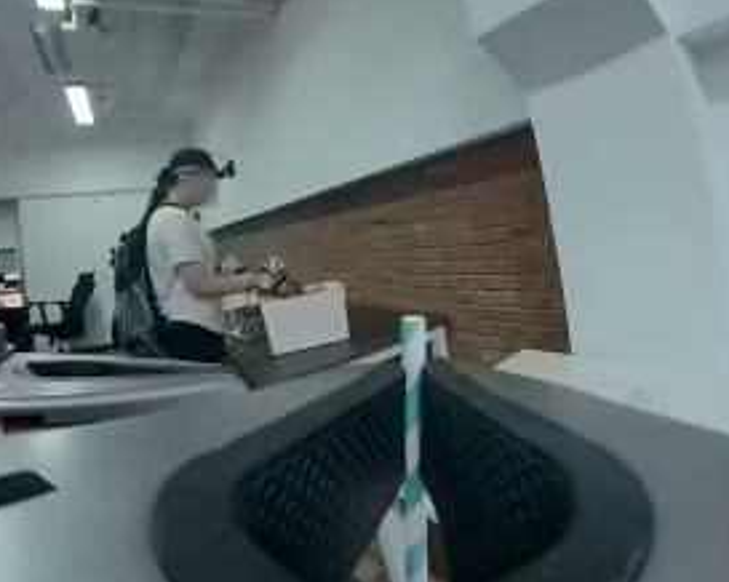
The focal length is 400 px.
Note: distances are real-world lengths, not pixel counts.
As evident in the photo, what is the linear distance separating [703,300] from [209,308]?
5.110ft

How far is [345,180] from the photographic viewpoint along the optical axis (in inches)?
74.53

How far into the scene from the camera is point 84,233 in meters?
4.641

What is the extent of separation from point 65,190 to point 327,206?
13.447ft

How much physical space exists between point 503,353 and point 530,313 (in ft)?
0.731

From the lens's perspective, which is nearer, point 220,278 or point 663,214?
point 663,214

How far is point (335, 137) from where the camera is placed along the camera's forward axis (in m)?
1.907

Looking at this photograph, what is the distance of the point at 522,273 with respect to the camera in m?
1.315

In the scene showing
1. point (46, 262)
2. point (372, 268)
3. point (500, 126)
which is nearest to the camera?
point (500, 126)

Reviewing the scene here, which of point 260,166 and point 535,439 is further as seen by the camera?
point 260,166

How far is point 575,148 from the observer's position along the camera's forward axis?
2.750ft

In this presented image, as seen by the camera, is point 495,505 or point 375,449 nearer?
point 495,505

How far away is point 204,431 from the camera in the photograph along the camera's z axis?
8.5 cm

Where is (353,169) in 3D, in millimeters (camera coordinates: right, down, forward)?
(-57, -554, 1810)

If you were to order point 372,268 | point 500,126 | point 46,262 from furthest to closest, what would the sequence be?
point 46,262 > point 372,268 > point 500,126

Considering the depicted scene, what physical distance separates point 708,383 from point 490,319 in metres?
0.858

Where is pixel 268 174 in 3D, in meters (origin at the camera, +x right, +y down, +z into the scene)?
(-0.707, -0.804, 2.800)

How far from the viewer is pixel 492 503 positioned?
8.9 cm

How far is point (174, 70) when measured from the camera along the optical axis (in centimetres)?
365.1

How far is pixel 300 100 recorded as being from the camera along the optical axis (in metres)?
2.159

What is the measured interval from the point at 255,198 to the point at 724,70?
10.130 ft

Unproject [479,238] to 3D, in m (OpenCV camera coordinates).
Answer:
(0.422, -0.180, 1.445)

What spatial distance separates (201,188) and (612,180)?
57.90 inches
